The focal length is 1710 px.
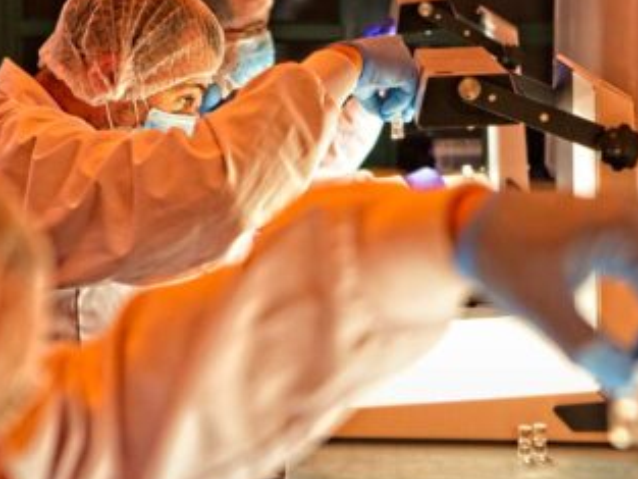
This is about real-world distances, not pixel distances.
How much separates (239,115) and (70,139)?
0.23 metres

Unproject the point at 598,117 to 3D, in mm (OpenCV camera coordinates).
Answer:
(336, -147, 2040)

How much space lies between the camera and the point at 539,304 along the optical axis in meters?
0.89

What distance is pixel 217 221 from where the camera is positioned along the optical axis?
219 cm

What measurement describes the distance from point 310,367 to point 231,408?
2.1 inches

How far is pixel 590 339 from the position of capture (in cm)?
89

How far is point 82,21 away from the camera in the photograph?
2456mm

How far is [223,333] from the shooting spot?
100cm

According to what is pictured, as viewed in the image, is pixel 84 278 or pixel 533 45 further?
pixel 533 45

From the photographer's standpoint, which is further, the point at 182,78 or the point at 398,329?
the point at 182,78

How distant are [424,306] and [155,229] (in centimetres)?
123

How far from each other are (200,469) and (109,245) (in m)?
1.17

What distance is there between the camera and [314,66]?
2325 millimetres

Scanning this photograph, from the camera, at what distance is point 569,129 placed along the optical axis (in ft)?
6.44

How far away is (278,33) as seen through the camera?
184 inches

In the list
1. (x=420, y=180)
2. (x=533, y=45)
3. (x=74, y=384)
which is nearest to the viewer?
(x=74, y=384)

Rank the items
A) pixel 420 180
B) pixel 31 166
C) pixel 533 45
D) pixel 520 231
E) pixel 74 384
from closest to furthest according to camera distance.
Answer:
pixel 520 231
pixel 74 384
pixel 31 166
pixel 420 180
pixel 533 45

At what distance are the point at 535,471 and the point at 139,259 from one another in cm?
63

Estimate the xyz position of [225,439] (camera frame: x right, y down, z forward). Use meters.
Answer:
(-0.06, 0.12, 1.03)

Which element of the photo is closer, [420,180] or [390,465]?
[390,465]

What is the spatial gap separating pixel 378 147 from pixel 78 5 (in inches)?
90.3

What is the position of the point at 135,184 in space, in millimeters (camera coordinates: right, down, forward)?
(-232, -70, 2173)

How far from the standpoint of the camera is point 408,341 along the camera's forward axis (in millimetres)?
1009
